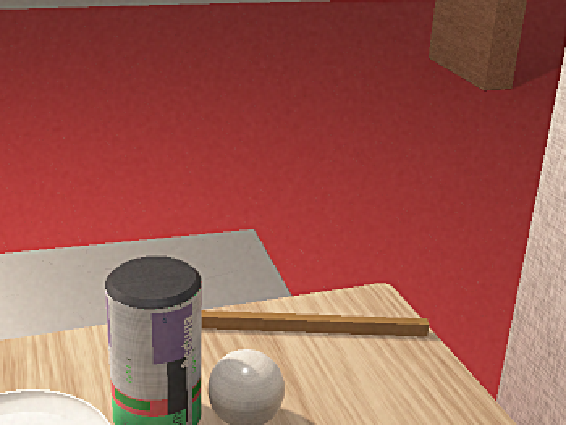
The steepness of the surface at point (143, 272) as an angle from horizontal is 0°.
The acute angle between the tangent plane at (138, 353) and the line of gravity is 0°.
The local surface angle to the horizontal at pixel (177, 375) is 90°.
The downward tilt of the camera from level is 26°.
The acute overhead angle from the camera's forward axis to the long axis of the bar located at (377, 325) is 88°.
